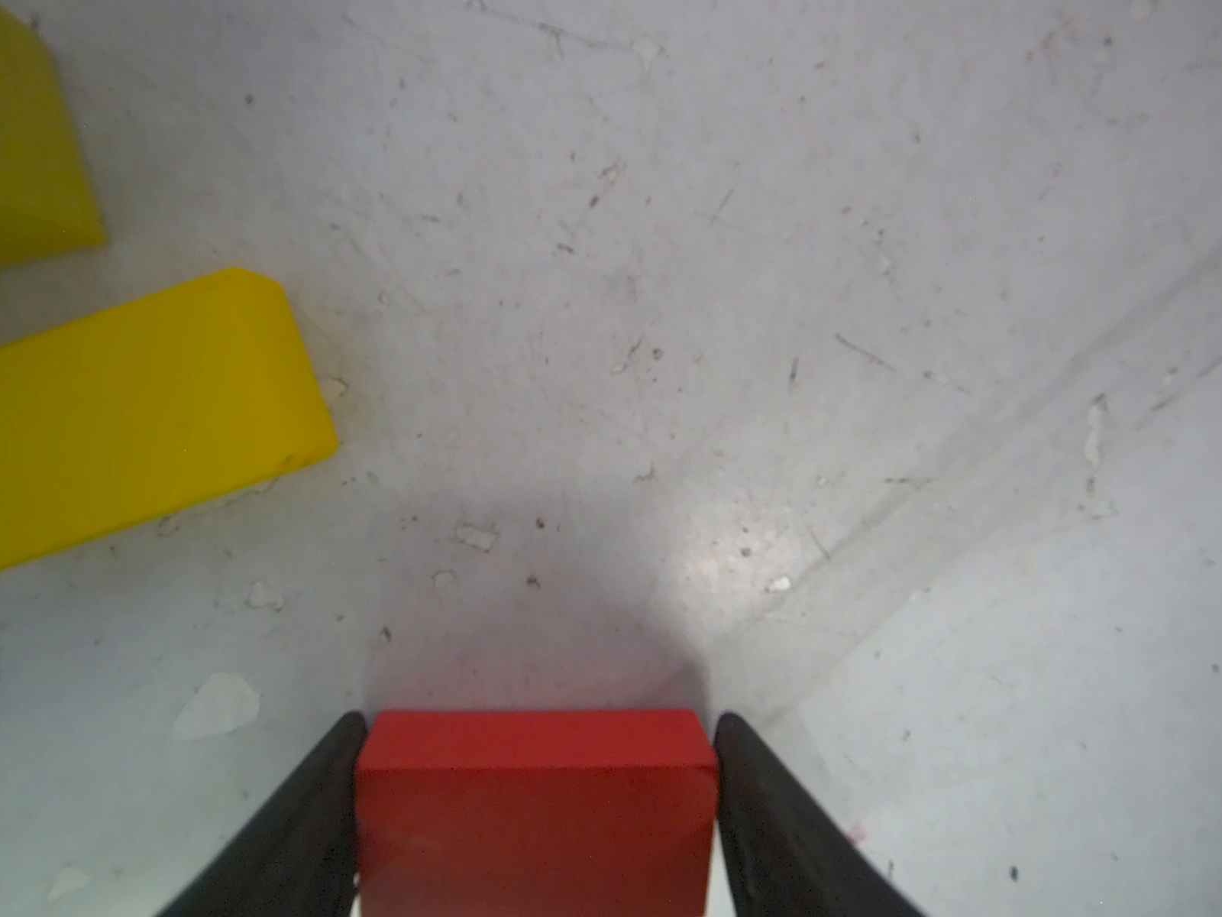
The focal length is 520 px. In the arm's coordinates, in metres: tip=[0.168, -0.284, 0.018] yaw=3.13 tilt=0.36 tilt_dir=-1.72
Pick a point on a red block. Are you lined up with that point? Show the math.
Red block: pixel (517, 813)
Spot straight below the gripper: (542, 751)
Offset right in the picture ~ -0.004 m
Offset up in the picture ~ -0.002 m
Picture right, in the arm's axes = (cos(yaw), sin(yaw)) = (cos(3.13), sin(3.13)) = (-1.000, 0.012)
Picture up, in the arm's axes = (-sin(yaw), cos(yaw)) = (-0.012, -1.000)
Move = offset right * picture right + offset up * picture up = -0.004 * (-1.000, 0.012) + (-0.002) * (-0.012, -1.000) = (0.004, 0.002) m
New position = tip + move = (0.168, -0.284) + (0.004, 0.002) = (0.172, -0.282) m
Distance to move = sqrt(0.004**2 + 0.002**2) = 0.004 m
Lined up (within 0.02 m)? 0.004 < 0.02, so yes
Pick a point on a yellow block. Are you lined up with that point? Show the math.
Yellow block: pixel (156, 406)
Spot straight below the gripper: (542, 751)
Offset right in the picture ~ -0.056 m
Offset up in the picture ~ 0.058 m
Picture right, in the arm's axes = (cos(yaw), sin(yaw)) = (cos(3.13), sin(3.13)) = (-1.000, 0.012)
Picture up, in the arm's axes = (-sin(yaw), cos(yaw)) = (-0.012, -1.000)
Move = offset right * picture right + offset up * picture up = -0.056 * (-1.000, 0.012) + 0.058 * (-0.012, -1.000) = (0.055, -0.059) m
New position = tip + move = (0.168, -0.284) + (0.055, -0.059) = (0.223, -0.343) m
Distance to move = sqrt(0.055**2 + (-0.059)**2) = 0.081 m
Lined up (within 0.02 m)? 0.081 >= 0.02, so no
